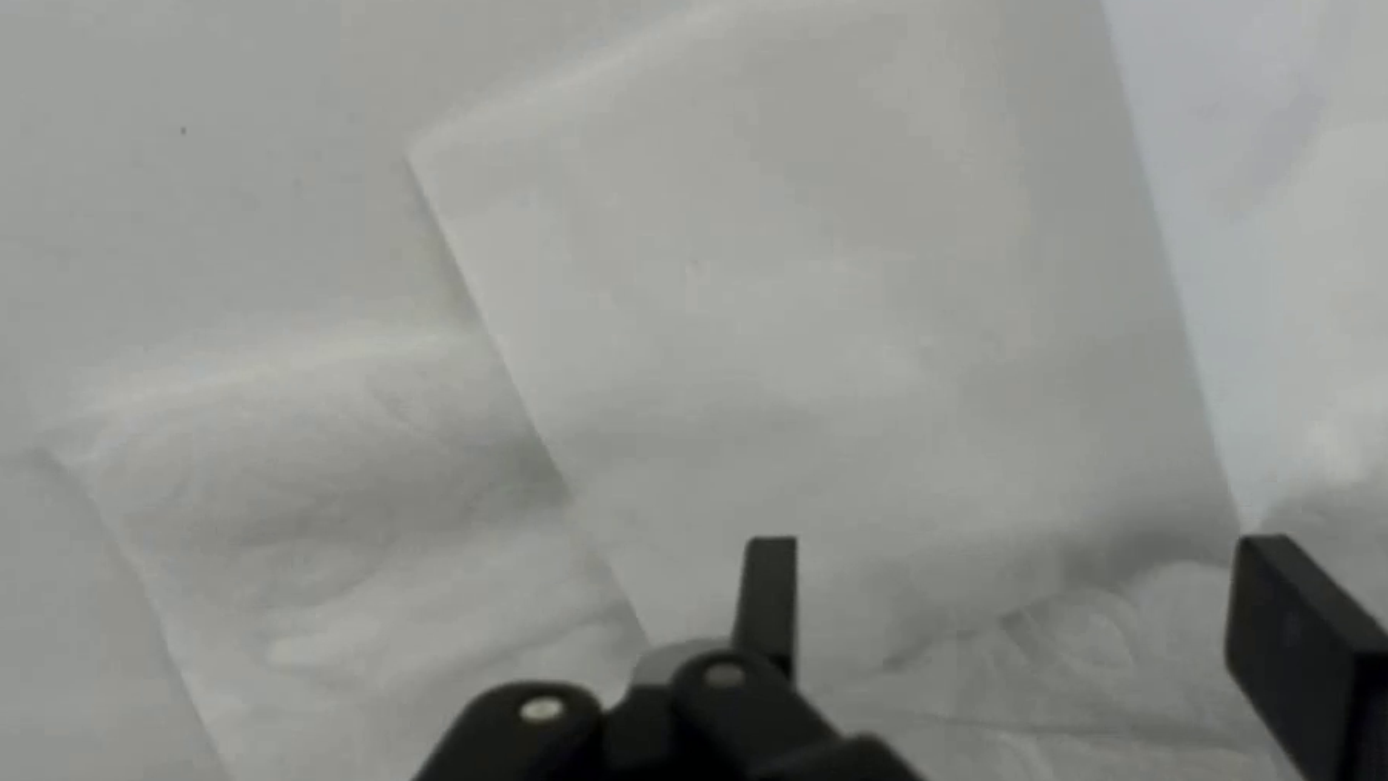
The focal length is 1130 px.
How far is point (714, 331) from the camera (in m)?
0.206
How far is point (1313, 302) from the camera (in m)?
0.213
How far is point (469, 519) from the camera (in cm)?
21.5
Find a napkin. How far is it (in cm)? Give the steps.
Position in the image: (809, 276)
Endpoints: (521, 398), (1144, 193)
Apparent size = sqrt((1144 - 521)**2 + (398 - 193)**2) = 656 px
Physical size ~ 11.9 cm
Depth = focal length * physical size / apparent size = 1130 * 11.9 / 656 = 20.5 cm
